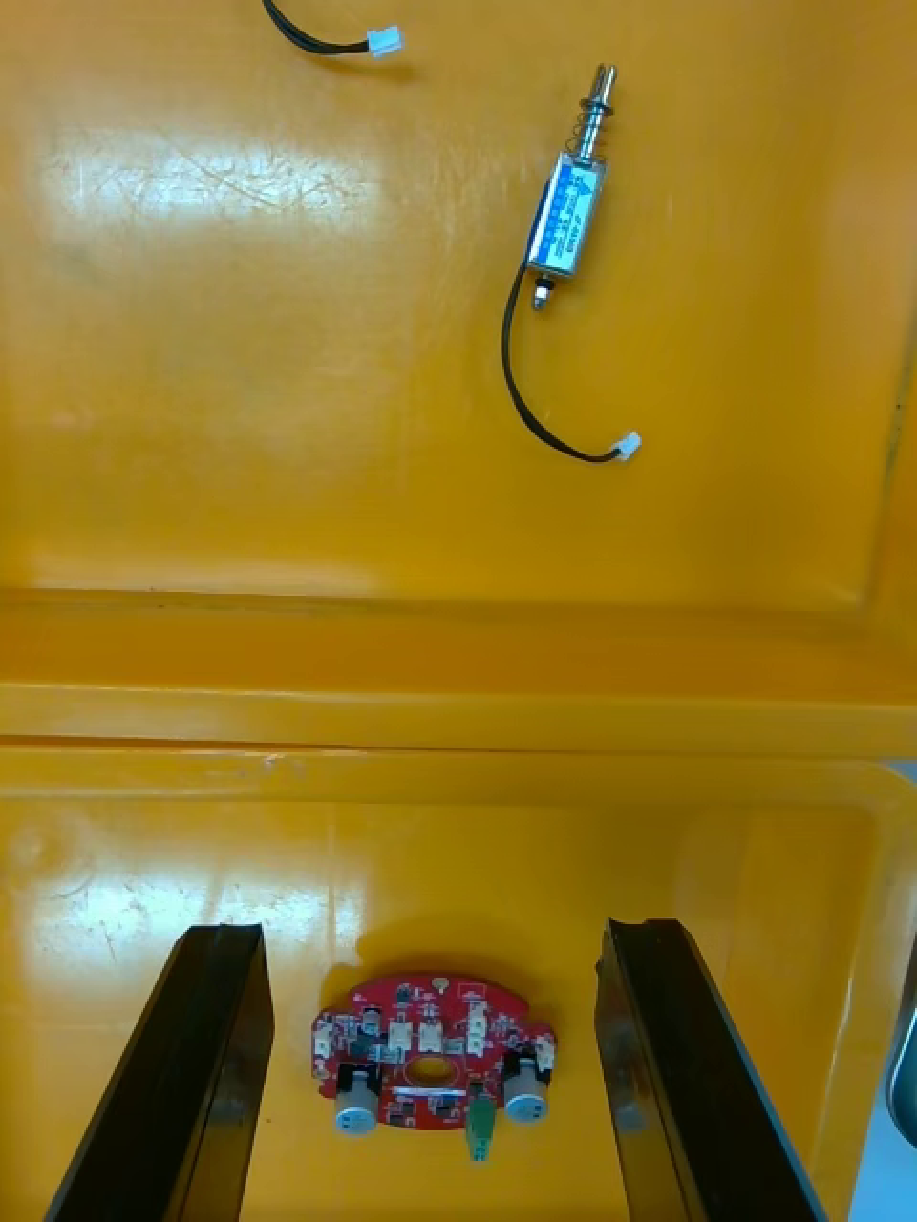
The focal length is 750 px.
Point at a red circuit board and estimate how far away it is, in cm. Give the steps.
Position in the image: (467, 1037)
Opposite edges: (314, 1052), (554, 1052)
Size in the image = 554 - 314 = 240 px
True size ≈ 8.9 cm
Distance from the camera = focal length × true size / size in the image = 750 × 8.9 / 240 = 27.8 cm
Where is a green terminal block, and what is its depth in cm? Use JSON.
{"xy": [478, 1127], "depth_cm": 28.6}
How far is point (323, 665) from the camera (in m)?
0.200
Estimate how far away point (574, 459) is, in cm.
23.2
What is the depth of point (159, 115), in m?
0.206
